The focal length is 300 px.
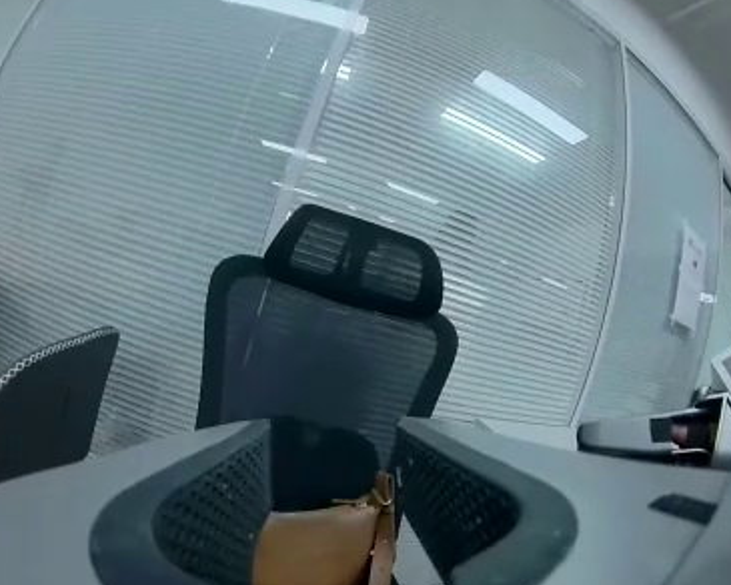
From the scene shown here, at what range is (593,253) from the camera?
912 mm

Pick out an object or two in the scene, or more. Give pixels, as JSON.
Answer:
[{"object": "bag", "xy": [307, 557]}]

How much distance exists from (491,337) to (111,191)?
1.074 metres

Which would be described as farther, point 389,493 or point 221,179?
point 221,179

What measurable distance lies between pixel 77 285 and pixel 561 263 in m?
1.373

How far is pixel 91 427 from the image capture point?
49.4cm

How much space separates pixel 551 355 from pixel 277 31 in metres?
1.256

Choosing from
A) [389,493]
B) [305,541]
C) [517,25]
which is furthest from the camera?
[517,25]

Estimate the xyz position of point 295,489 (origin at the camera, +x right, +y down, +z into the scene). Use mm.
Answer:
(-129, 383, 520)

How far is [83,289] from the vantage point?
57.0cm

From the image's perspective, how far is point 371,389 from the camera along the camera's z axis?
0.615 metres

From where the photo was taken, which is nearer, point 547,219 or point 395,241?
point 395,241

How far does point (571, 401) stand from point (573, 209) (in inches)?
25.92

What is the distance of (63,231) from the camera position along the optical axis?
542 mm

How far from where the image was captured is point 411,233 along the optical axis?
0.748m

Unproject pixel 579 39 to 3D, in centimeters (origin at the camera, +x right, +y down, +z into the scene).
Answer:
(90.6, -101.8, 86.7)

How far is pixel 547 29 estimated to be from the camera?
2.705 feet

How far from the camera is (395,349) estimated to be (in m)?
0.644
